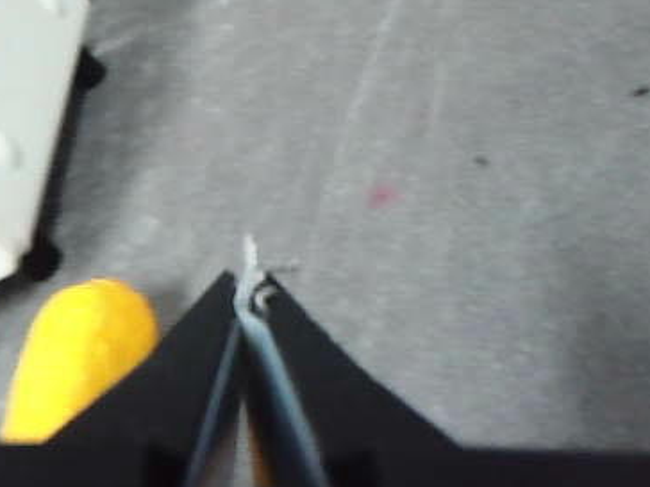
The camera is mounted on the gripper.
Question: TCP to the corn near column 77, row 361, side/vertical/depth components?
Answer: left by 2.2 inches, down by 3.6 inches, forward by 4.0 inches

